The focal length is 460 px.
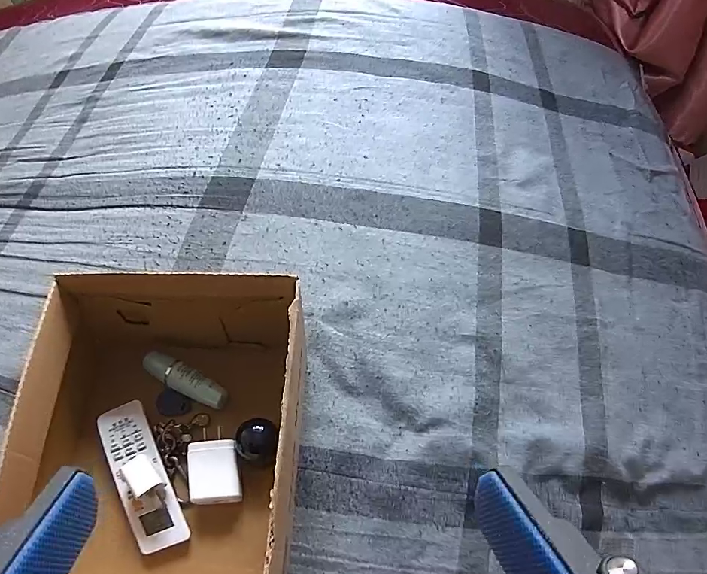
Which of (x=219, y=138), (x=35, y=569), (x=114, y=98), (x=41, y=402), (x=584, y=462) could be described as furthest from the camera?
(x=114, y=98)

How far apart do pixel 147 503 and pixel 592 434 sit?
415 mm

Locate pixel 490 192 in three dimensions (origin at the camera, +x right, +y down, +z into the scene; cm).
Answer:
(17.2, -11.9, 55.6)

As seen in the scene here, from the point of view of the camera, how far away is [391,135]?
1.975 ft

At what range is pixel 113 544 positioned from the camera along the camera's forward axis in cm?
32.2

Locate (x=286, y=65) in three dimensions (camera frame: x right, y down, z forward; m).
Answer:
(-0.097, -0.358, 0.679)

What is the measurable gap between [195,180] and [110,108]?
10.34 inches

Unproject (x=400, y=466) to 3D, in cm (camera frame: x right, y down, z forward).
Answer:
(4.4, 15.5, 38.2)

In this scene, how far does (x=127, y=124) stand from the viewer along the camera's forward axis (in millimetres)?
614

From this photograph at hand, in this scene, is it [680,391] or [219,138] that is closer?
[680,391]

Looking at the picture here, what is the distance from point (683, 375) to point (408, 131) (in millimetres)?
465

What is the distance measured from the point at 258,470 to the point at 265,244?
24.1 centimetres

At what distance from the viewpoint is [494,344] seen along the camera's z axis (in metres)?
0.448

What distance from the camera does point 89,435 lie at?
0.372m

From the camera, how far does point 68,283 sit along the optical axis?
1.139 ft

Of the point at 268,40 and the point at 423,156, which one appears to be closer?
the point at 423,156

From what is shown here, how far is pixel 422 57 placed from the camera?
2.289 feet

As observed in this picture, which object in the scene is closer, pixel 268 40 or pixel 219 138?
pixel 219 138

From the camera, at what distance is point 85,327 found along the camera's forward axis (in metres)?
0.386

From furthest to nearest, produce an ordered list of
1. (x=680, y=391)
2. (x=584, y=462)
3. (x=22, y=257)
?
(x=22, y=257) > (x=680, y=391) > (x=584, y=462)

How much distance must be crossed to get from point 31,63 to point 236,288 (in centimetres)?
82.7

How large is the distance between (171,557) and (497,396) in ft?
1.086

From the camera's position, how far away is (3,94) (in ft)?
2.211
